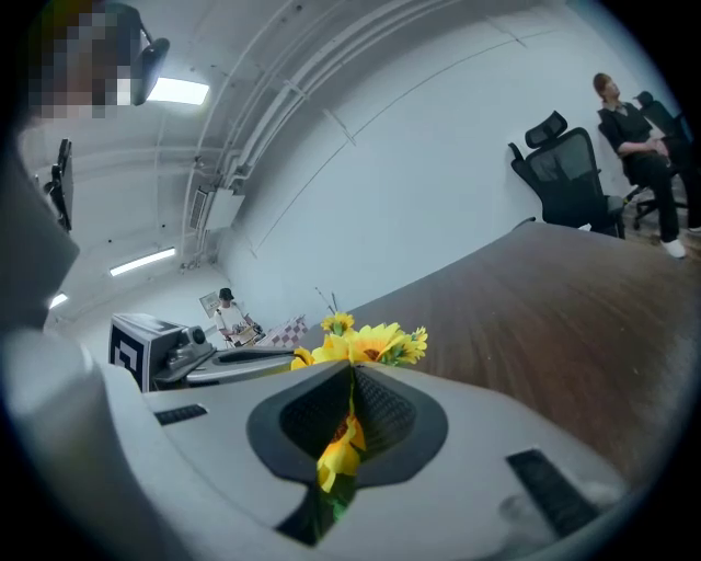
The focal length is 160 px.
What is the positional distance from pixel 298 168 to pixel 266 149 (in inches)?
30.06

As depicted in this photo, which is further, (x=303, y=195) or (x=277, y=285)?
(x=277, y=285)

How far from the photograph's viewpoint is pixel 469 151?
3.483 ft

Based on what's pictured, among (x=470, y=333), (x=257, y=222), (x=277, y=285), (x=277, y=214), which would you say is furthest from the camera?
(x=277, y=285)

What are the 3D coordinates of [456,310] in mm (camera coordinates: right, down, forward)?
(230, 75, 322)

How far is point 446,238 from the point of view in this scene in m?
1.452

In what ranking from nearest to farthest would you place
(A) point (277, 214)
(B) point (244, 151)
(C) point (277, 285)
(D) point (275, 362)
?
(D) point (275, 362)
(B) point (244, 151)
(A) point (277, 214)
(C) point (277, 285)

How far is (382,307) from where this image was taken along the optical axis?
0.620 metres

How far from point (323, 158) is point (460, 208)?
1578mm

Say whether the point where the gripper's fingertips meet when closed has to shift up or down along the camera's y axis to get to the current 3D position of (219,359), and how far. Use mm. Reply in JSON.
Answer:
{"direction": "down", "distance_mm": 34}

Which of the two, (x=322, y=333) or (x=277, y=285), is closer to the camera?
(x=322, y=333)

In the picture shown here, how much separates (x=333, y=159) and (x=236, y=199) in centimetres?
169.4

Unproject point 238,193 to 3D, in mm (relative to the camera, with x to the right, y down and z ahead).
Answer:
(-1746, -1285, 2100)

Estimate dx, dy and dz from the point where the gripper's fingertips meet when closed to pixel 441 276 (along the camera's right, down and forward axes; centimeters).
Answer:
(31.8, -5.2, 41.9)

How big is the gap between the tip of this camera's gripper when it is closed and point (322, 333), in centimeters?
69.6

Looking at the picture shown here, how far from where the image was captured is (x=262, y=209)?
2.386 m

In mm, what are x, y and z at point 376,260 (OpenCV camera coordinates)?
(286, -187, 1871)

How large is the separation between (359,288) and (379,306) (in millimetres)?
1460

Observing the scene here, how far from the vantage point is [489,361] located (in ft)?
0.559

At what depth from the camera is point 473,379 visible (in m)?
0.164

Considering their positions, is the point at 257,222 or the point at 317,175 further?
the point at 257,222

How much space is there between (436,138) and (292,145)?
1.723 m

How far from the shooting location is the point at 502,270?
12.64 inches

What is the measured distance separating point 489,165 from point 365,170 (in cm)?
118.8

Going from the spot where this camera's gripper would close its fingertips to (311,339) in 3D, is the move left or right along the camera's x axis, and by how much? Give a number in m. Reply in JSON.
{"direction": "left", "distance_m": 0.185}

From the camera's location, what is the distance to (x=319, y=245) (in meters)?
2.142

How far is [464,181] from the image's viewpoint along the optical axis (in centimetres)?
118.5
